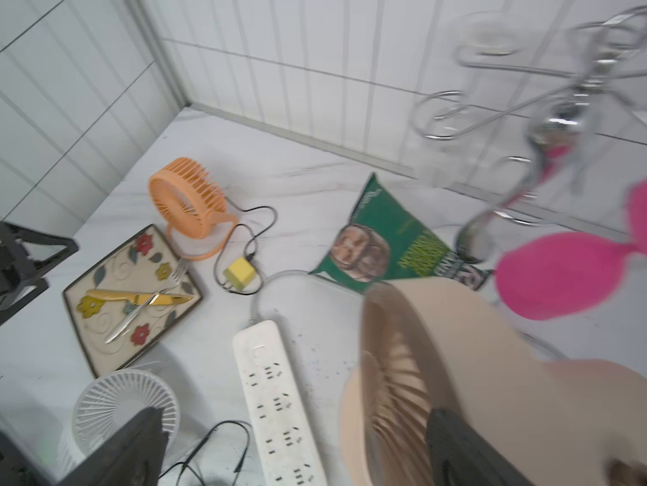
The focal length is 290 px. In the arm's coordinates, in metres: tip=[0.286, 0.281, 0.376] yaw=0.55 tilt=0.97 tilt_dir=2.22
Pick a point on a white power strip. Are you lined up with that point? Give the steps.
White power strip: pixel (287, 450)
Spot straight below the gripper: (336, 426)
Error right in the image ≈ -0.069 m
Error up in the image ≈ -0.028 m
Image right, in the arm's axes = (cos(yaw), sin(yaw)) = (cos(0.55), sin(0.55)) = (0.853, 0.523)
Image up, in the arm's axes = (-sin(yaw), cos(yaw)) = (-0.523, 0.853)
Move = error right · image right + error up · image up = -0.069 · (0.853, 0.523) + (-0.028) · (-0.523, 0.853) = (-0.044, -0.060) m
New position = tip + move = (0.286, 0.281) + (-0.044, -0.060) = (0.242, 0.221) m
Distance to move = √((-0.044)² + (-0.060)²) = 0.074 m
Lined up (within 0.02 m)? 0.074 ≥ 0.02, so no
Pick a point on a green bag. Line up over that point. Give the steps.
Green bag: pixel (384, 246)
Spot straight below the gripper: (336, 426)
Error right in the image ≈ 0.084 m
Error up in the image ≈ 0.219 m
Image right, in the arm's axes = (cos(yaw), sin(yaw)) = (cos(0.55), sin(0.55)) = (0.853, 0.523)
Image up, in the arm's axes = (-sin(yaw), cos(yaw)) = (-0.523, 0.853)
Move = error right · image right + error up · image up = 0.084 · (0.853, 0.523) + 0.219 · (-0.523, 0.853) = (-0.043, 0.231) m
New position = tip + move = (0.286, 0.281) + (-0.043, 0.231) = (0.243, 0.512) m
Distance to move = √((-0.043)² + 0.231²) = 0.235 m
Lined up already (within 0.02 m)? 0.235 ≥ 0.02, so no
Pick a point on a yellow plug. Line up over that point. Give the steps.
Yellow plug: pixel (238, 273)
Spot straight below the gripper: (336, 426)
Error right in the image ≈ -0.164 m
Error up in the image ≈ 0.222 m
Image right, in the arm's axes = (cos(yaw), sin(yaw)) = (cos(0.55), sin(0.55)) = (0.853, 0.523)
Image up, in the arm's axes = (-sin(yaw), cos(yaw)) = (-0.523, 0.853)
Move = error right · image right + error up · image up = -0.164 · (0.853, 0.523) + 0.222 · (-0.523, 0.853) = (-0.256, 0.104) m
New position = tip + move = (0.286, 0.281) + (-0.256, 0.104) = (0.030, 0.385) m
Distance to move = √((-0.256)² + 0.104²) = 0.276 m
Lined up already (within 0.02 m)? 0.276 ≥ 0.02, so no
